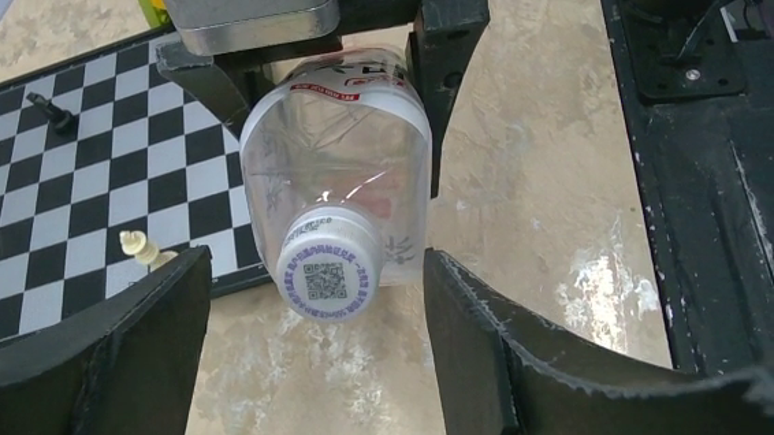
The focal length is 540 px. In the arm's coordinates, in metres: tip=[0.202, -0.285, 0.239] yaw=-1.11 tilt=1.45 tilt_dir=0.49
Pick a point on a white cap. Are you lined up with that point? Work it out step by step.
White cap: pixel (331, 260)
Going straight down, the gripper lands at: (315, 264)
Gap right in the image ≈ 0.005 m
Gap up in the image ≈ 0.001 m
Image right, in the arm's axes = (cos(yaw), sin(yaw)) = (cos(-1.11), sin(-1.11)) = (0.445, -0.896)
Image up, in the arm's axes = (-sin(yaw), cos(yaw)) = (0.896, 0.445)
Move = gap right × image right + gap up × image up = 0.005 × (0.445, -0.896) + 0.001 × (0.896, 0.445) = (0.003, -0.004) m
New position = tip + move = (0.202, -0.285) + (0.003, -0.004) = (0.205, -0.289) m
Distance to move = √(0.003² + (-0.004)²) = 0.005 m
Lined up (within 0.02 m)? 0.005 < 0.02, so yes
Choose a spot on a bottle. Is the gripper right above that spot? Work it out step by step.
Bottle: pixel (334, 144)
Going straight down, the gripper lands at: (315, 264)
Gap right in the image ≈ 0.001 m
Gap up in the image ≈ 0.053 m
Image right, in the arm's axes = (cos(yaw), sin(yaw)) = (cos(-1.11), sin(-1.11)) = (0.445, -0.896)
Image up, in the arm's axes = (-sin(yaw), cos(yaw)) = (0.896, 0.445)
Move = gap right × image right + gap up × image up = 0.001 × (0.445, -0.896) + 0.053 × (0.896, 0.445) = (0.048, 0.023) m
New position = tip + move = (0.202, -0.285) + (0.048, 0.023) = (0.250, -0.262) m
Distance to move = √(0.048² + 0.023²) = 0.053 m
Lined up (within 0.02 m)? 0.053 ≥ 0.02, so no
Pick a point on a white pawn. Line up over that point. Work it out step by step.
White pawn: pixel (137, 246)
Going straight down, the gripper lands at: (315, 264)
Gap right in the image ≈ -0.172 m
Gap up in the image ≈ 0.099 m
Image right, in the arm's axes = (cos(yaw), sin(yaw)) = (cos(-1.11), sin(-1.11)) = (0.445, -0.896)
Image up, in the arm's axes = (-sin(yaw), cos(yaw)) = (0.896, 0.445)
Move = gap right × image right + gap up × image up = -0.172 × (0.445, -0.896) + 0.099 × (0.896, 0.445) = (0.012, 0.198) m
New position = tip + move = (0.202, -0.285) + (0.012, 0.198) = (0.214, -0.087) m
Distance to move = √(0.012² + 0.198²) = 0.198 m
Lined up to begin with (within 0.02 m)? 0.198 ≥ 0.02, so no
